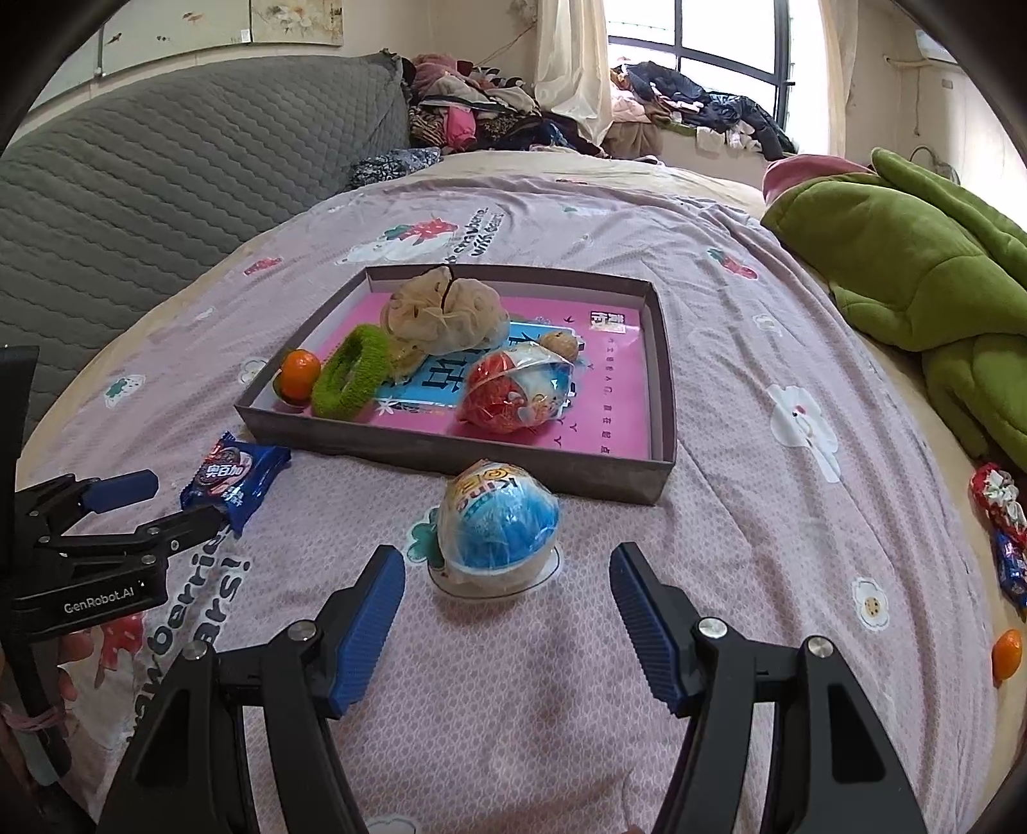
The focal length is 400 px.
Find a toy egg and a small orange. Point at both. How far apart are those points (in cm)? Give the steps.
Toy egg: pixel (518, 386), depth ≈ 21.6 cm
Small orange: pixel (301, 369), depth ≈ 26.0 cm
Gap across the image ≈ 16.2 cm
Depth gap = 26.0 - 21.6 = 4.4 cm
Total distance = √(gap across the image² + depth gap²) = √(16.2² + 4.4²) = 16.8 cm
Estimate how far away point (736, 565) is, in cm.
17.6
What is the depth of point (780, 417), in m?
0.246
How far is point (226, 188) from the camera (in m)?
0.586
